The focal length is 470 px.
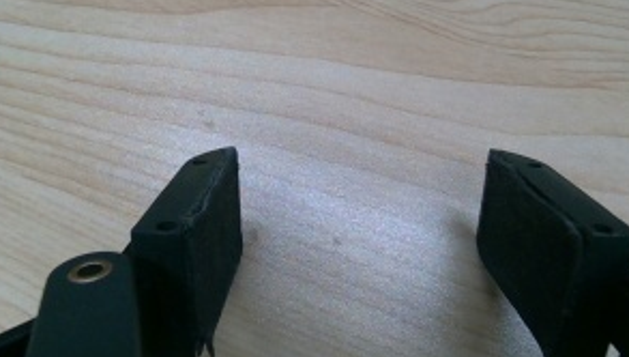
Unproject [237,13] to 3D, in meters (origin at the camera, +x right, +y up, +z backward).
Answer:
(-0.024, 0.051, -0.143)

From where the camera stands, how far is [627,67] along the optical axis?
0.13m

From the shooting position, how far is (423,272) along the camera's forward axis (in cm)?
10.4

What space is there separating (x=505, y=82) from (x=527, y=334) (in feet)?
0.22

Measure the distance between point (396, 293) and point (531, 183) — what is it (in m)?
0.04

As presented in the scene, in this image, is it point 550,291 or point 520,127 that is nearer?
point 550,291

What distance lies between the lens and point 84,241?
0.11m

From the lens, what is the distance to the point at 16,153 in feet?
0.39

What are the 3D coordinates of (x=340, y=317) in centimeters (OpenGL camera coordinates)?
(0.6, -2.9, -10.0)

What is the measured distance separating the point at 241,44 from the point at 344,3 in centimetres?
3.5

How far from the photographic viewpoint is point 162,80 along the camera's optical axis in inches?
5.15

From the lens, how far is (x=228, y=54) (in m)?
0.14

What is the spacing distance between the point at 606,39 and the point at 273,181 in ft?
0.36

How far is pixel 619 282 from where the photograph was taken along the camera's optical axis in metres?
0.07

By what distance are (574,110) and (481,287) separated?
59 millimetres

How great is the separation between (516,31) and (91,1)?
5.19 inches

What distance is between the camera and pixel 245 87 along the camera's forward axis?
0.13m

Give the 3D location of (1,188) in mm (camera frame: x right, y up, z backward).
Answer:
(-77, -2, -115)

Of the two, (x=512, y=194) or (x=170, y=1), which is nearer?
(x=512, y=194)

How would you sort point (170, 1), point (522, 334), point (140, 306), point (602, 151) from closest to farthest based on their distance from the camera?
point (140, 306), point (522, 334), point (602, 151), point (170, 1)

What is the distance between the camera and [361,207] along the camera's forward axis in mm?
112

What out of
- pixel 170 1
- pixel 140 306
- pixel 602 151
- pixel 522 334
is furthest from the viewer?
pixel 170 1

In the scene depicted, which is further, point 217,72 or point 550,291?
point 217,72
